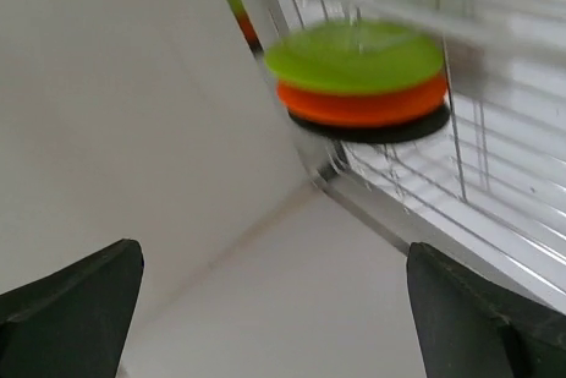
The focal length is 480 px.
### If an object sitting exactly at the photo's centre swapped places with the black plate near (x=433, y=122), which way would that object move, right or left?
right

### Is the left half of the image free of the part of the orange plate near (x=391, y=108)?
yes

